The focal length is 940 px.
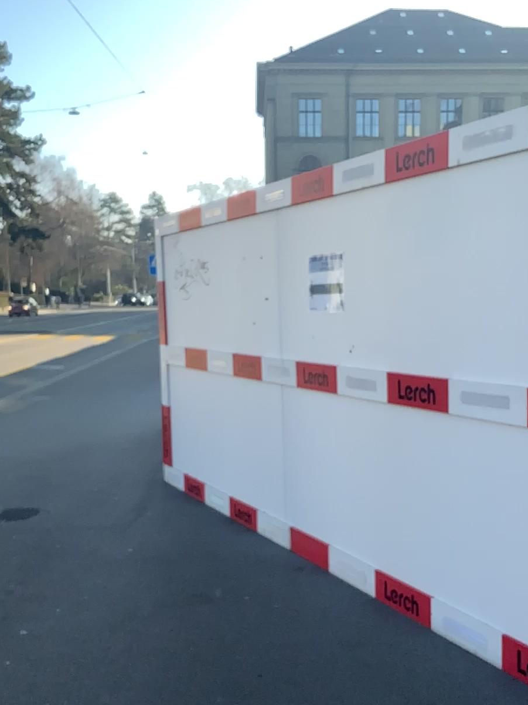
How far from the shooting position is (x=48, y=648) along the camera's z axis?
4006mm

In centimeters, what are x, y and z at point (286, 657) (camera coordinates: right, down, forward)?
(9, 126, 381)

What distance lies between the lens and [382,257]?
14.4 ft

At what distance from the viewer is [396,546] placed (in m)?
4.37

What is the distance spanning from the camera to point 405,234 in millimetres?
4209

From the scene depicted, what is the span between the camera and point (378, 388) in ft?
14.7

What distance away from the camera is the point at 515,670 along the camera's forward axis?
11.5ft

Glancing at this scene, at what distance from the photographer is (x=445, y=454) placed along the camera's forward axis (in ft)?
13.1

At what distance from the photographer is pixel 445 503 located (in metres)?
3.99

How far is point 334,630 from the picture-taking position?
410cm
